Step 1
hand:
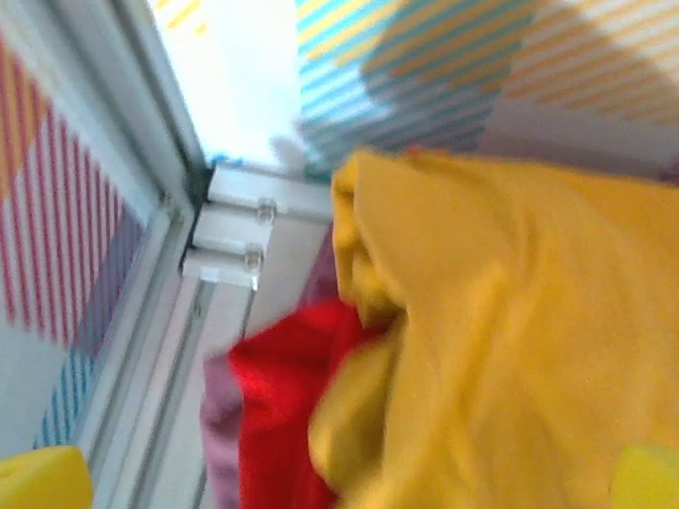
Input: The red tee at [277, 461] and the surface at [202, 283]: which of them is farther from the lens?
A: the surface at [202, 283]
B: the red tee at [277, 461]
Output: A
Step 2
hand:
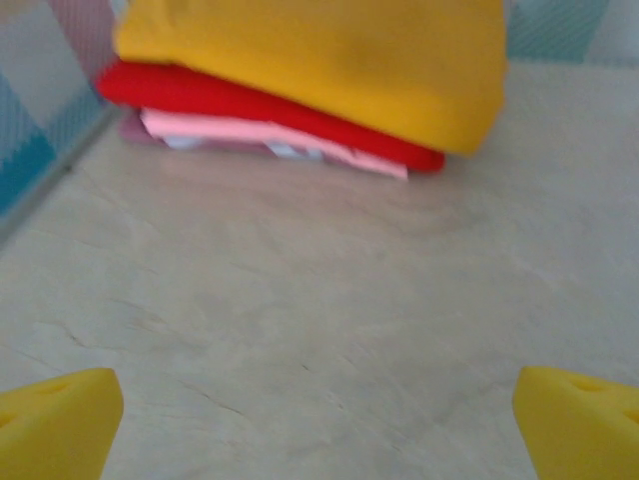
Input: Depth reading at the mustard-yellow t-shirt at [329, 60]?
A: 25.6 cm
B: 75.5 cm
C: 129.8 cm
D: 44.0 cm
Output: A
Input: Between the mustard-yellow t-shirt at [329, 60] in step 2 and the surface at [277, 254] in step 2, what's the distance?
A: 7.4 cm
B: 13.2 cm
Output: B
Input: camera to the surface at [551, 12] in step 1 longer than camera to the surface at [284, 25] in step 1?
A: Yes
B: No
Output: B
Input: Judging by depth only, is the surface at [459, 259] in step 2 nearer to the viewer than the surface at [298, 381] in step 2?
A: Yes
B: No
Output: B
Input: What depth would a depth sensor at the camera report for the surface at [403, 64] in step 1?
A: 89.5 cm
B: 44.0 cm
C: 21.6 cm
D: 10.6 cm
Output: C
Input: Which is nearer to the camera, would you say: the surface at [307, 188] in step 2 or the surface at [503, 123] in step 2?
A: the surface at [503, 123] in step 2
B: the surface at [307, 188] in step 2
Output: B
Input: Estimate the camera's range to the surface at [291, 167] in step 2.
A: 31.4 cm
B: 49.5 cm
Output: A
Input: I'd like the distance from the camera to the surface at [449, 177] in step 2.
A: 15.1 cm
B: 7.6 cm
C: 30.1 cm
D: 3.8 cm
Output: C
